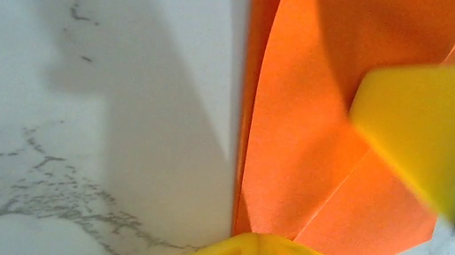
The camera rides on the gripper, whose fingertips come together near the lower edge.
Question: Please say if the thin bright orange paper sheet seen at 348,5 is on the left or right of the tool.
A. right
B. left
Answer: A

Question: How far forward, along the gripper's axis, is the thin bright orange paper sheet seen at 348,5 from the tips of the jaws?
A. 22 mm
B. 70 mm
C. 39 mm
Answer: A

